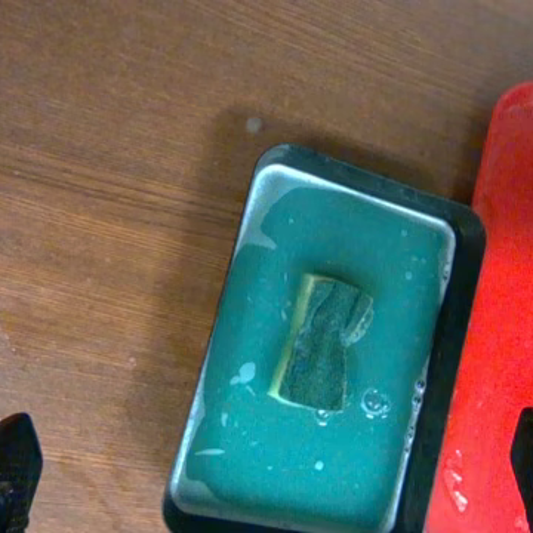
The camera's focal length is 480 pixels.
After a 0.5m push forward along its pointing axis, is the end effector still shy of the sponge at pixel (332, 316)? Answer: no
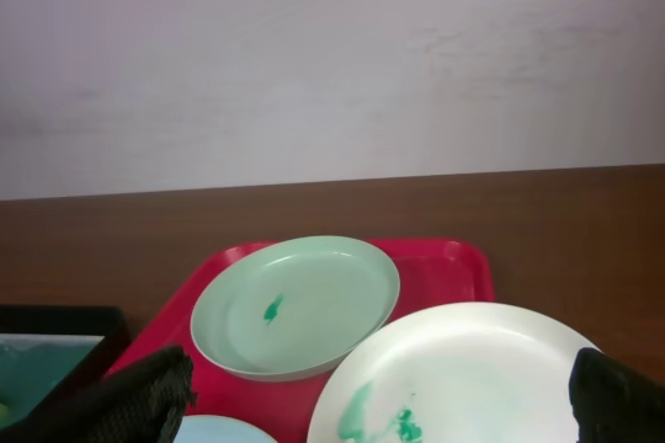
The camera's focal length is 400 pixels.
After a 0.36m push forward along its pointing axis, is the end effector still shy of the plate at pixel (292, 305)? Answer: no
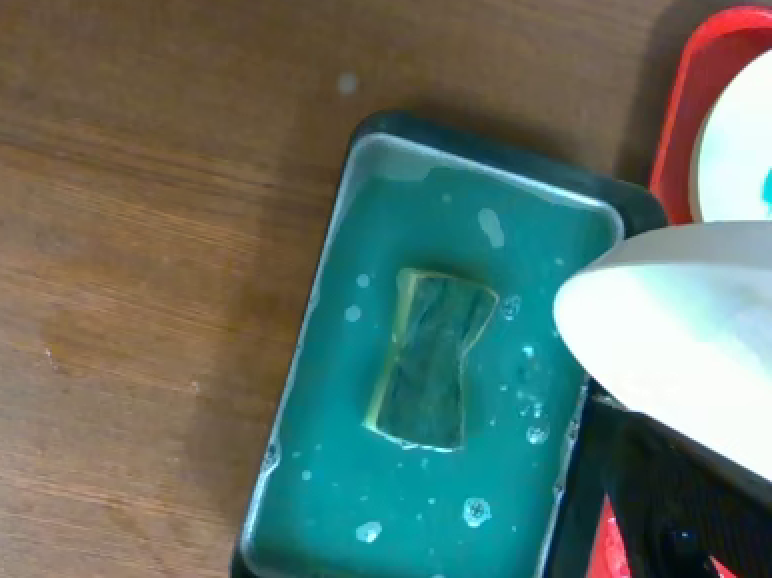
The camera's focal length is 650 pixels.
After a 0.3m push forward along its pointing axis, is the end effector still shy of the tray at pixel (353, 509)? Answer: no
